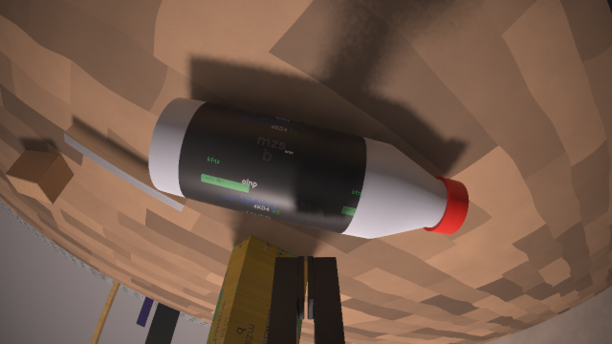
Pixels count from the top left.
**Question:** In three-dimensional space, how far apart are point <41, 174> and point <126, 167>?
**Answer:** 107 mm

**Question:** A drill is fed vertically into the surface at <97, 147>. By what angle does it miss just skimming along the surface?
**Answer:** 1°

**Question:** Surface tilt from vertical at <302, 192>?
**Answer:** 62°

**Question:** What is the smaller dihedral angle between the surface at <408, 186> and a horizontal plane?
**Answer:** 60°

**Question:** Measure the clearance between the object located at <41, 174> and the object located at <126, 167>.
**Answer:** 54 mm

